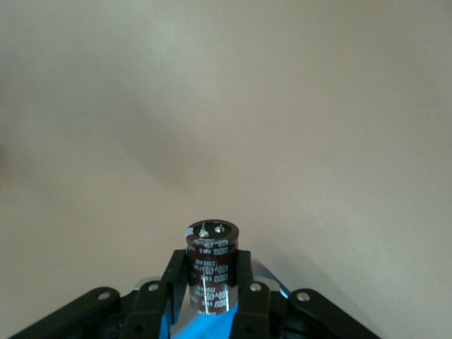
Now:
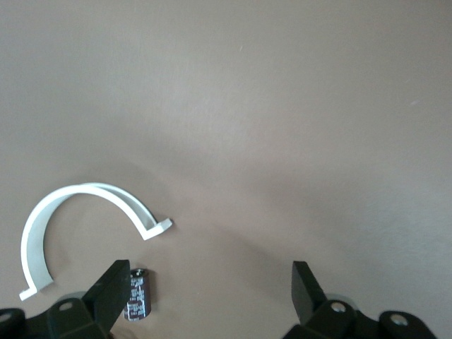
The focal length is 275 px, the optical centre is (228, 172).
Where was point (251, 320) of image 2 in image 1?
[88, 77]
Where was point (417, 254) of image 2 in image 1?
[246, 46]
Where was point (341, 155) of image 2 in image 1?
out of view
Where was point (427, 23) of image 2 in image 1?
out of view
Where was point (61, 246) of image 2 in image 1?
out of view
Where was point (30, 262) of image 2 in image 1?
out of view
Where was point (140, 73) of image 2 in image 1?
out of view
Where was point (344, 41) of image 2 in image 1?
out of view
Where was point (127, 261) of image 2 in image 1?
on the gripper
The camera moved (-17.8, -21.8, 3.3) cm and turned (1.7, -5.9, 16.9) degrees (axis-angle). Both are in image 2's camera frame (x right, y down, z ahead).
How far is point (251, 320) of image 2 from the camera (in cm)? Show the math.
Same point in image 1: (88, 77)
Lens distortion: small
Corrected for the turn = (88, 77) rotated by (-1.7, 5.9, -16.9) degrees = (104, 128)
Disparity in y = 128 - 320 = -192 px
Pixels from centre = 128 - 172 = -44 px
Depth = (focal length · move down - pixels from centre · move ahead) / disparity = (275 · (-21.8) - (-44) · 3.3) / (-192) = (-5995 - (-145.2)) / (-192) = -5849.8 / (-192) = 30.5 cm
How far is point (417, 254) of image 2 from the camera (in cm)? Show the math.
Same point in image 1: (246, 46)
Lens distortion: small
Corrected for the turn = (246, 46) rotated by (-1.7, 5.9, -16.9) degrees = (238, 51)
Disparity in y = 51 - 254 = -203 px
Pixels from centre = 51 - 172 = -121 px
Depth = (focal length · move down - pixels from centre · move ahead) / disparity = (275 · (-21.8) - (-121) · 3.3) / (-203) = (-5995 - (-399.3)) / (-203) = -5595.7 / (-203) = 27.6 cm
